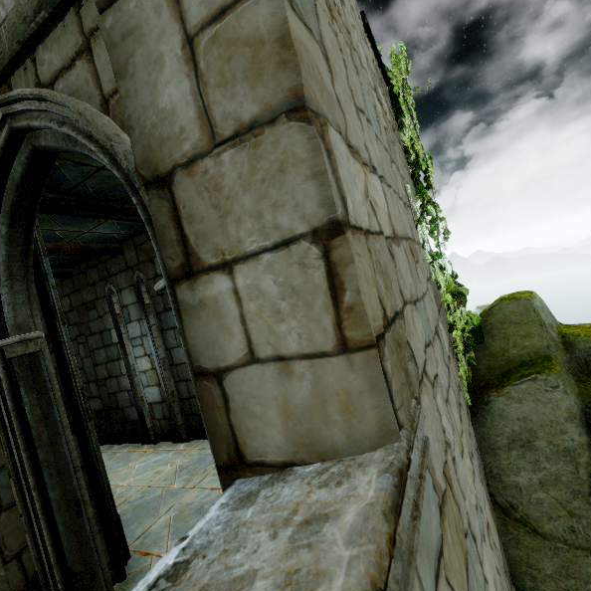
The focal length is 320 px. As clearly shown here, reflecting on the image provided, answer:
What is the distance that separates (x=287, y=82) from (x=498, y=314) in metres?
3.65

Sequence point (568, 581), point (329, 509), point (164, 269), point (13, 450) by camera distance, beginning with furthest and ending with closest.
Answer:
point (568, 581)
point (13, 450)
point (164, 269)
point (329, 509)

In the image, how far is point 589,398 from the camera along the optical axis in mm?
2932

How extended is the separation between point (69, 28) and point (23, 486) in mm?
3230

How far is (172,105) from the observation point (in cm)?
110

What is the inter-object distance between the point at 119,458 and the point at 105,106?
7028 millimetres

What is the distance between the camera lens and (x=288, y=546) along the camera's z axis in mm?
689

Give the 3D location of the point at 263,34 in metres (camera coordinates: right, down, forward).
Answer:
(-0.09, -0.76, 0.92)

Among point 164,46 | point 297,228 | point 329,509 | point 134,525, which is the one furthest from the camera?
point 134,525

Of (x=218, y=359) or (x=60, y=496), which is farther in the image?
(x=60, y=496)

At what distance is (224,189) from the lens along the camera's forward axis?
1.05m

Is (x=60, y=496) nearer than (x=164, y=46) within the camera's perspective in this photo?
No

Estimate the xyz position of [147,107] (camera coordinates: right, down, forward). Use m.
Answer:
(-0.53, -0.67, 1.15)

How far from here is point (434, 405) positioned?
1.54 m

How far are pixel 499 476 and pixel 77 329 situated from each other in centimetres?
866

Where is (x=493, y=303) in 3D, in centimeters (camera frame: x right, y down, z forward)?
(232, 10, 365)

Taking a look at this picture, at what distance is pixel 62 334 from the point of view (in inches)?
134

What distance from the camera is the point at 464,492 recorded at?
5.45 ft

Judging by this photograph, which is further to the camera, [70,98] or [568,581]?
[568,581]

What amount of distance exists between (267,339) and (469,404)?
11.0ft

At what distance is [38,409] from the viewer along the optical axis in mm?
2608

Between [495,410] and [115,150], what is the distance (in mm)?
3876

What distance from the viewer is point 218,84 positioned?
39.7 inches
